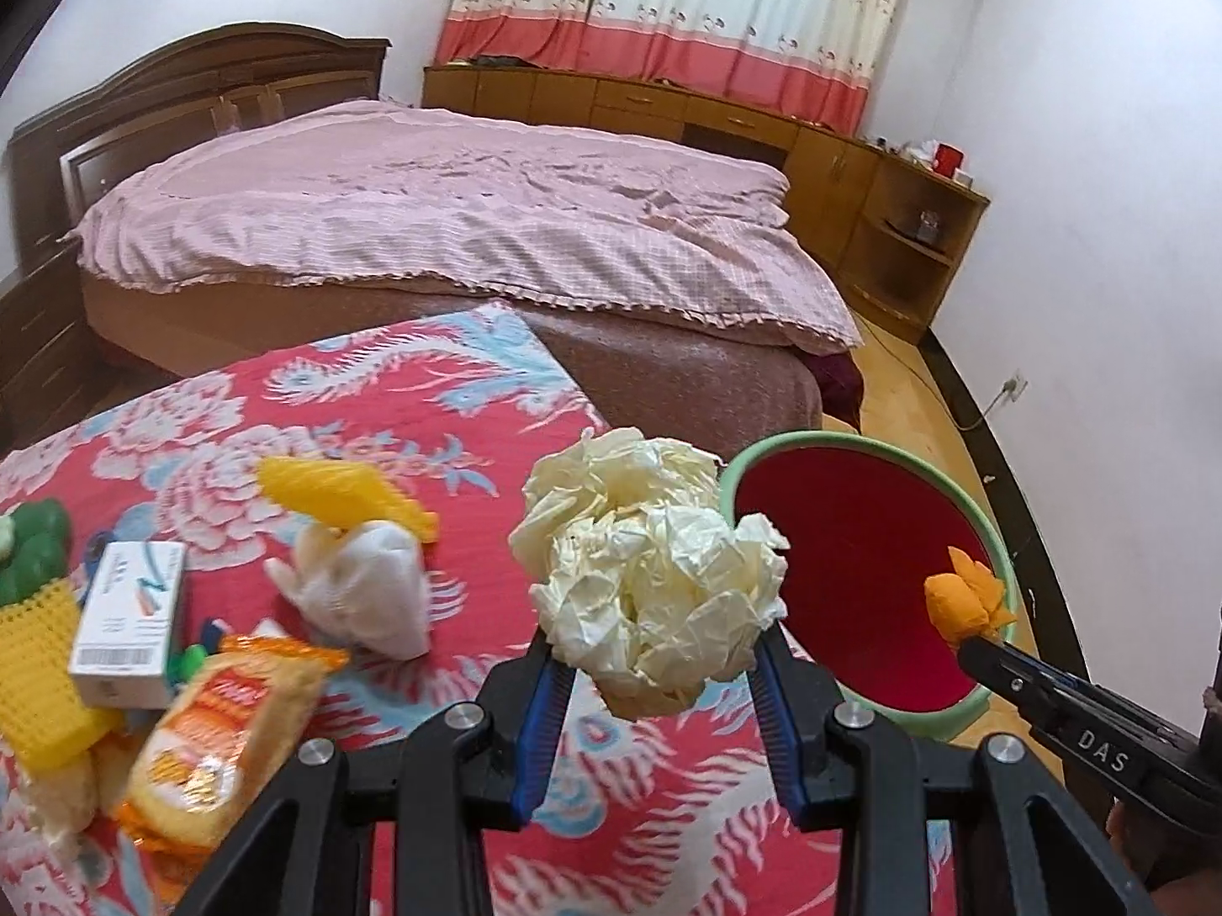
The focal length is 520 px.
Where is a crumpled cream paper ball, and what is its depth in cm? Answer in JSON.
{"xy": [653, 569], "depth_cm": 9.6}
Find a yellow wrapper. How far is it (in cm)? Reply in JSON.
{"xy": [345, 498], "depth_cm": 16.1}
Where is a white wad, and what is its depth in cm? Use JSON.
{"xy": [362, 594], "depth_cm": 15.5}
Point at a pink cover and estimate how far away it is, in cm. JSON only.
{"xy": [472, 207], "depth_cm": 73.1}
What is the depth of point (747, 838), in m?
0.16
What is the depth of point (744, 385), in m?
0.67
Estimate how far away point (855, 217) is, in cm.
226.2
